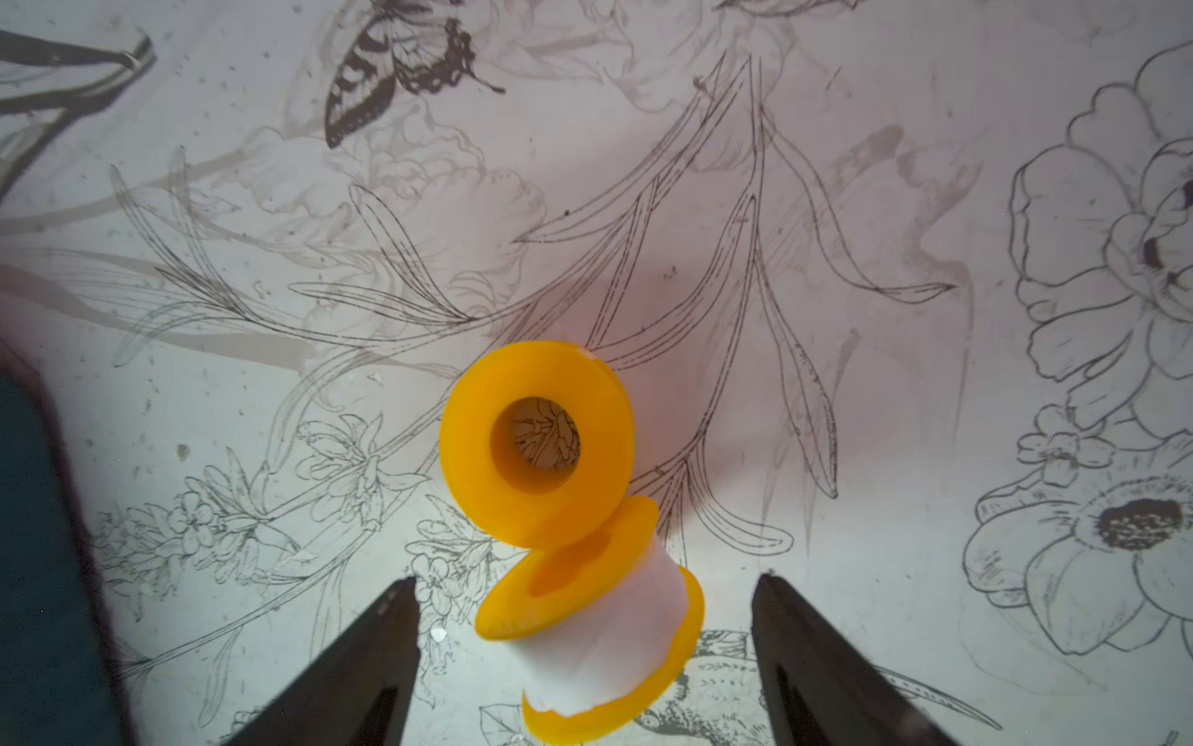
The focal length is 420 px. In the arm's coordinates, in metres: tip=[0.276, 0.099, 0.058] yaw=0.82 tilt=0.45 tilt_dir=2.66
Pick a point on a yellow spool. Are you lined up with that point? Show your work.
Yellow spool: at (536, 508)
Spot straight below the gripper: (589, 605)
Offset right in the picture ~ -0.019 m
Offset up in the picture ~ 0.010 m
Picture right, in the arm's axes = (cos(yaw), sin(yaw)) = (cos(0.82), sin(0.82)) = (0.682, 0.731)
Picture up, in the arm's axes = (-sin(yaw), cos(yaw)) = (-0.731, 0.682)
Move = offset right * picture right + offset up * picture up = -0.019 * (0.682, 0.731) + 0.010 * (-0.731, 0.682) = (-0.020, -0.007) m
Goal = tip + move = (0.276, 0.099) + (-0.020, -0.007) = (0.256, 0.092) m
Distance to move = sqrt((-0.020)**2 + (-0.007)**2) = 0.021 m
Lined up (within 0.02 m)? 0.021 >= 0.02, so no
